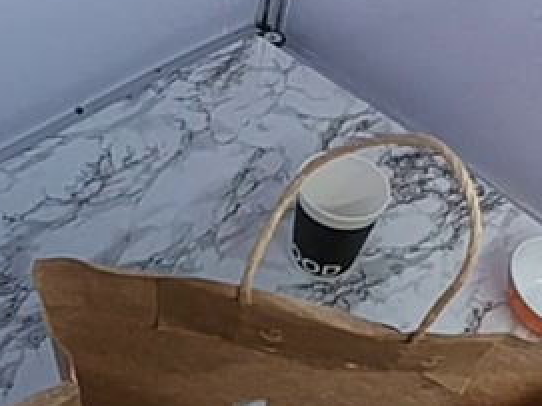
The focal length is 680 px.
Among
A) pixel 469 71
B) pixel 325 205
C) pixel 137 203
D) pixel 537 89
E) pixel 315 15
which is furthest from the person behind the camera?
pixel 315 15

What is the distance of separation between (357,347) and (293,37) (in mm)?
799

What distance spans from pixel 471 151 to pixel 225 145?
0.342 meters

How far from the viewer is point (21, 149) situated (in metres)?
0.743

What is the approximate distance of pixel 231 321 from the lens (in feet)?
0.972

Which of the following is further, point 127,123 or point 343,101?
point 343,101

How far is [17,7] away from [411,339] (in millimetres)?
564

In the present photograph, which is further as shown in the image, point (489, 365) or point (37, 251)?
point (37, 251)

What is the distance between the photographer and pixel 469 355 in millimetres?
290

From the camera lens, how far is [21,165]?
725mm

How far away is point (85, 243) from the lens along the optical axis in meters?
0.664

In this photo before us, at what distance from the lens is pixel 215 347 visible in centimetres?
31.5

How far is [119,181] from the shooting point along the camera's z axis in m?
0.729

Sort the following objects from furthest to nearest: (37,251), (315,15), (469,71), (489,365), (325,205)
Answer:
(315,15) → (469,71) → (37,251) → (325,205) → (489,365)

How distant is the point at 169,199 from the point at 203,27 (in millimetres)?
310

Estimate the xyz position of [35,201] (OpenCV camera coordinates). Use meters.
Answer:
(-0.252, -0.004, 0.692)

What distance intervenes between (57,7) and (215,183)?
26.5 centimetres

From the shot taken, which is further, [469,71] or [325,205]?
[469,71]

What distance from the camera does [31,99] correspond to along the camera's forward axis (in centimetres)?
74.9

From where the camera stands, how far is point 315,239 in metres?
0.624

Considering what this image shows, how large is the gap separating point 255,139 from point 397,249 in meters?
0.216

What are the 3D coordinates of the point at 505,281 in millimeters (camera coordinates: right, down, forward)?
(258, 83, 711)

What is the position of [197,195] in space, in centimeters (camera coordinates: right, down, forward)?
(-8.0, -0.9, 73.1)
